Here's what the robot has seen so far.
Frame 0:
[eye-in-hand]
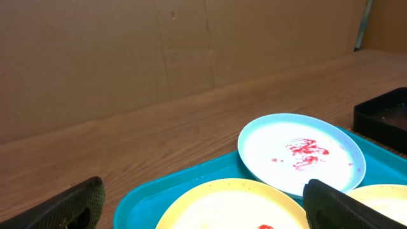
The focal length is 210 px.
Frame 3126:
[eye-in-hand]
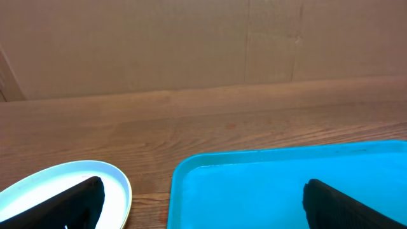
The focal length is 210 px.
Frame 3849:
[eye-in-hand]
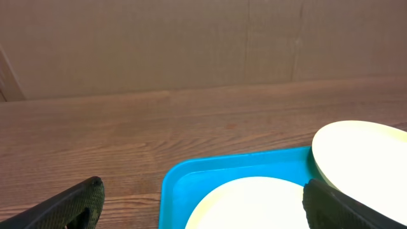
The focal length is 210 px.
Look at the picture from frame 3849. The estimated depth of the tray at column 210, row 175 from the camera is 31.9 centimetres.
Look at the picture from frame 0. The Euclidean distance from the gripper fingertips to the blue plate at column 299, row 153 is 29.9 centimetres.
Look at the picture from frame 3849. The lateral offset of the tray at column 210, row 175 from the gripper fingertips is 0.9 centimetres right.
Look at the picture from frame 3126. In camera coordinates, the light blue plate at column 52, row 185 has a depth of 29.6 centimetres.
